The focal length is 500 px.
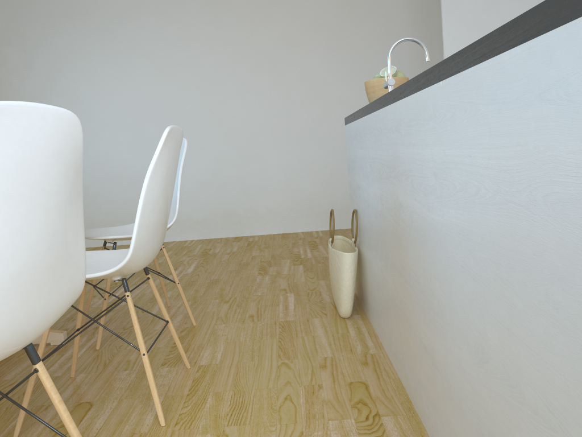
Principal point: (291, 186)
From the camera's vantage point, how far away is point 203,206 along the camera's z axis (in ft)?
16.2

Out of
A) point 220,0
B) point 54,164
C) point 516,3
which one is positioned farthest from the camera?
point 220,0

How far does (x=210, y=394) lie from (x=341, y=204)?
11.2 ft

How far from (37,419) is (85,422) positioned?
0.55m

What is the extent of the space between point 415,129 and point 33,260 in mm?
901

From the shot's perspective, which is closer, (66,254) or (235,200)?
(66,254)

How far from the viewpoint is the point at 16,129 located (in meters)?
0.82

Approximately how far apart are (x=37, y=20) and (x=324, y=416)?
4746 mm

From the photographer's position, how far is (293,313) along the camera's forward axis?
247 centimetres

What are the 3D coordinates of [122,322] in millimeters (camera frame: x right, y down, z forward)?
(-842, 680, 2515)

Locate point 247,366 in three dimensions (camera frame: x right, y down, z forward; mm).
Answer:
(-163, 674, 1885)

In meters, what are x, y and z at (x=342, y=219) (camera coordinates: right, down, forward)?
(0.51, 0.33, 4.98)

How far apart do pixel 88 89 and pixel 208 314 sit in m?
3.20

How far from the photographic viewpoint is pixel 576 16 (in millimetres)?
561

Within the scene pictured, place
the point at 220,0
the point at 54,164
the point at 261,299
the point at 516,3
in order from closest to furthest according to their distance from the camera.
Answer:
the point at 54,164, the point at 261,299, the point at 516,3, the point at 220,0

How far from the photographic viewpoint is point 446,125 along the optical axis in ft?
3.38

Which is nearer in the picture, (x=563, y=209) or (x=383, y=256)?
(x=563, y=209)

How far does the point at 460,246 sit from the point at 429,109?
324 mm

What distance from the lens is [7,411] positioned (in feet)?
5.48

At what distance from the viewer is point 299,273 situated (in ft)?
10.8

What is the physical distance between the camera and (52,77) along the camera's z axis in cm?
485

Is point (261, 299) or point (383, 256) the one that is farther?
point (261, 299)

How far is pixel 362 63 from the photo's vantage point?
4.88 metres
